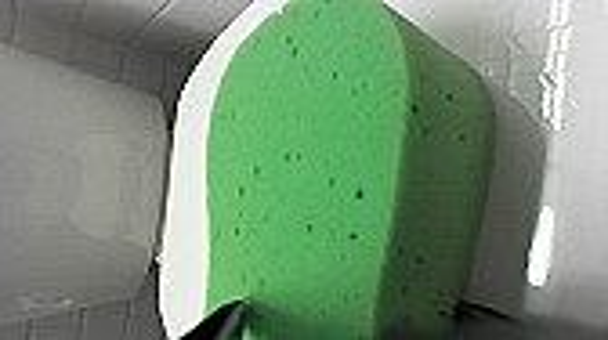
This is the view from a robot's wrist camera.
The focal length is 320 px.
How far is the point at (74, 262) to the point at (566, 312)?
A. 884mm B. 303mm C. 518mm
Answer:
C.
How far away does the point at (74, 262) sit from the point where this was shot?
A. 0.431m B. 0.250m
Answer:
A.
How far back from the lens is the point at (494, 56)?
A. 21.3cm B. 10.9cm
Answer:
B.
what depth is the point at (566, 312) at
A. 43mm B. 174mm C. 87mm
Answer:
C.
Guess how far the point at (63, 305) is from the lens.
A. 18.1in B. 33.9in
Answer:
A.
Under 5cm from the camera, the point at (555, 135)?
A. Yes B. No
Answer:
B.
